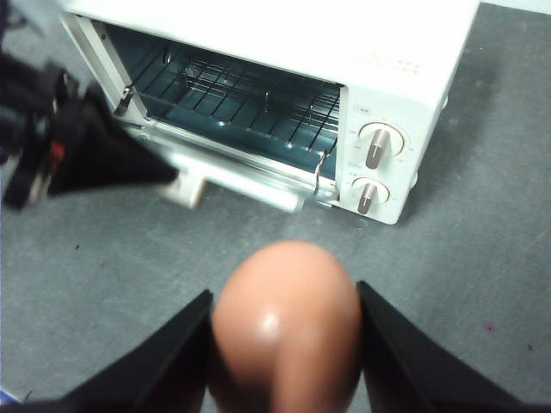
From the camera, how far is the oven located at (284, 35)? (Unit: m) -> 0.311 metres
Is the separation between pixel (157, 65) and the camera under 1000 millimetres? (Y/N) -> Y
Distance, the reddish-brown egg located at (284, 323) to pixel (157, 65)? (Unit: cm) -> 48.0 centimetres
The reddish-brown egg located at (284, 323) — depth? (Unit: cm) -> 9.4 centimetres
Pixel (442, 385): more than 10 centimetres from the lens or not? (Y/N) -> N
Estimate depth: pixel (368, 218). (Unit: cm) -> 45.3 centimetres
